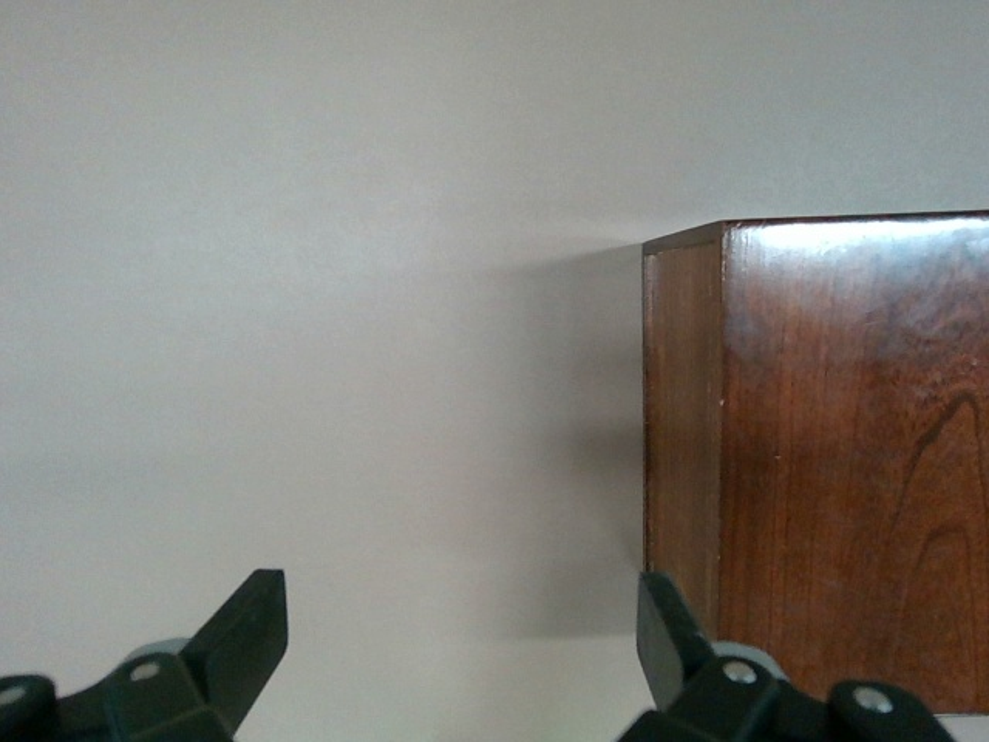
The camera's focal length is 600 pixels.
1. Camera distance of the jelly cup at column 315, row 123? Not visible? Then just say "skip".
skip
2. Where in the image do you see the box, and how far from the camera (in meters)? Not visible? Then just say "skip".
column 835, row 464, 0.389 m
